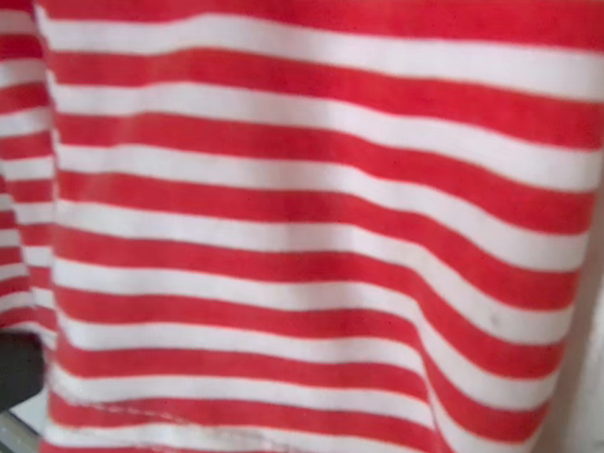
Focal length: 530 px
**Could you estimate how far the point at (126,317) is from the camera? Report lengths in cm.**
Around 12.0 cm

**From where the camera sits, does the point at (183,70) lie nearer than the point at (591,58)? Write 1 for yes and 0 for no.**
0

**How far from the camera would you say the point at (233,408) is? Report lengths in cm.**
Around 11.7 cm

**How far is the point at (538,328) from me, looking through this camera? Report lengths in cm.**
Around 6.4 cm

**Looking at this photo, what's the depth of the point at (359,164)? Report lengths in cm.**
Around 8.0 cm

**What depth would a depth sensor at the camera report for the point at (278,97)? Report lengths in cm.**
Around 8.5 cm

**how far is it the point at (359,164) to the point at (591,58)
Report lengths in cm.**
Around 3.7 cm

